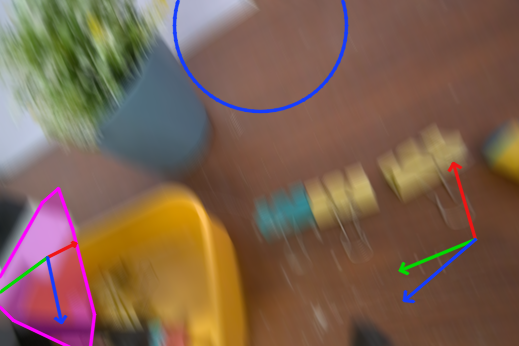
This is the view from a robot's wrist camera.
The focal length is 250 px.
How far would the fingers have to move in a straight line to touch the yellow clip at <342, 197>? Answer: Approx. 15 cm.
